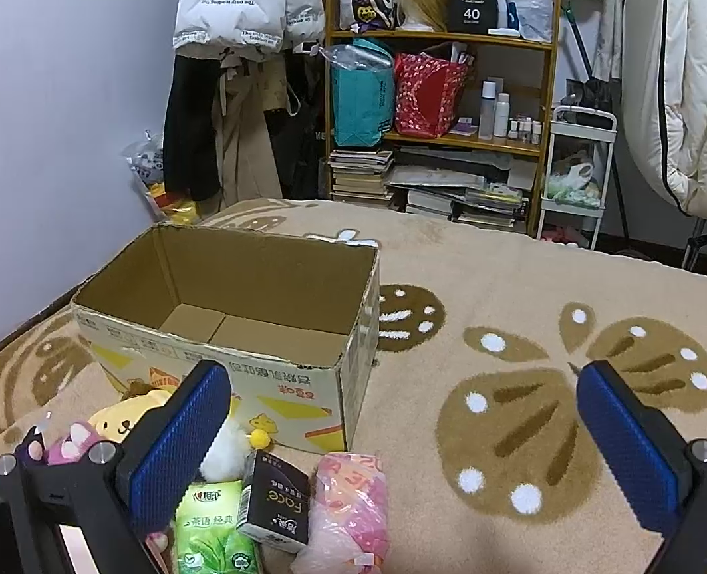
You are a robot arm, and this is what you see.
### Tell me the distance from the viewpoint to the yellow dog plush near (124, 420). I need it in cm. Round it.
28 cm or so.

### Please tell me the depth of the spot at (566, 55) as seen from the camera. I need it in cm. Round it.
104 cm or so.

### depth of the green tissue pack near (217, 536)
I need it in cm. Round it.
The camera is 22 cm from the green tissue pack near (217, 536).

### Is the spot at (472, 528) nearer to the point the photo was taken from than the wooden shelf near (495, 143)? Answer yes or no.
yes

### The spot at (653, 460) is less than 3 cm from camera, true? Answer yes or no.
no

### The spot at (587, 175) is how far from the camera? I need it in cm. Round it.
103 cm from the camera.

